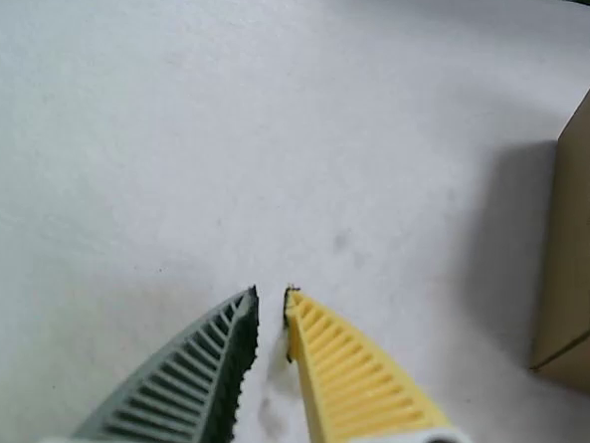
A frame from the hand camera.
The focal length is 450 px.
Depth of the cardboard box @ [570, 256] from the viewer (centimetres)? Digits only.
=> 19.3
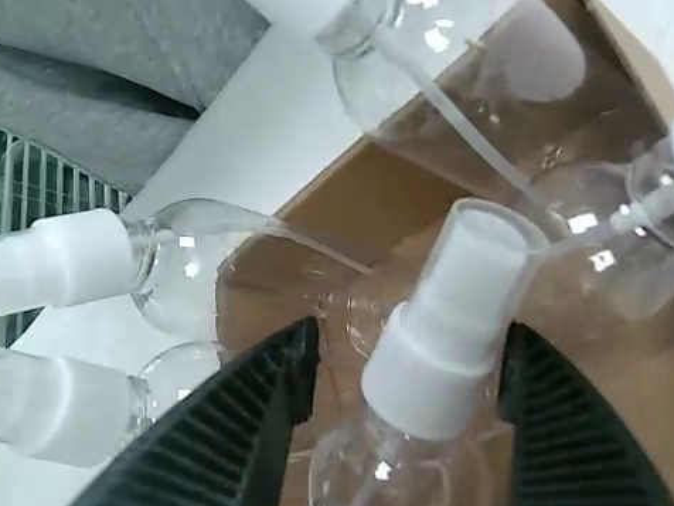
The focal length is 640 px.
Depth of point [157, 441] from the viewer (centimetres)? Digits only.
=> 10.0
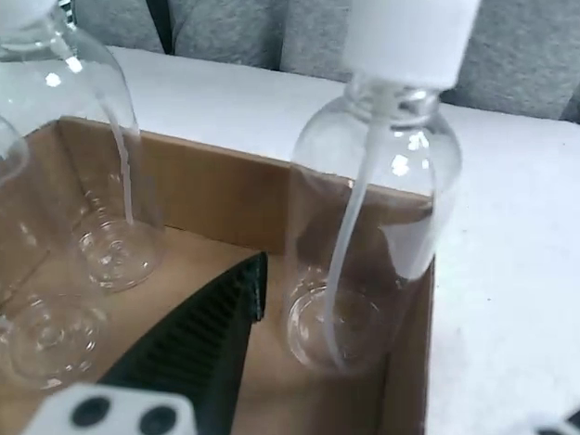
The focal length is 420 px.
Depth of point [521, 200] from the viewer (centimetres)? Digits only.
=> 24.9
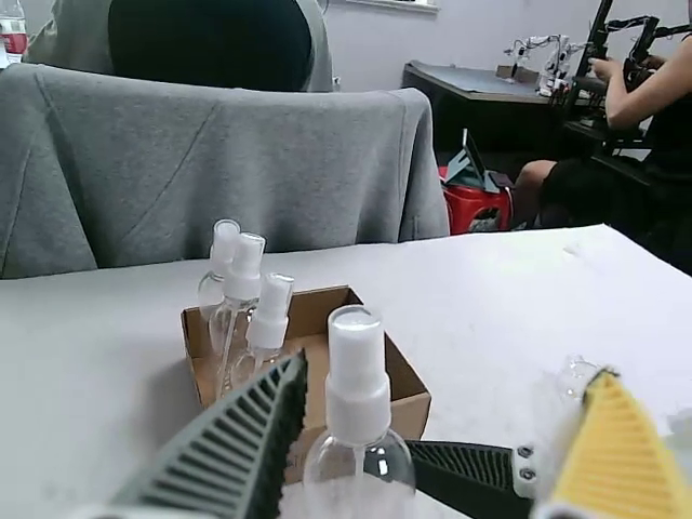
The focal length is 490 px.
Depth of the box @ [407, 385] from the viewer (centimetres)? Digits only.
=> 38.0
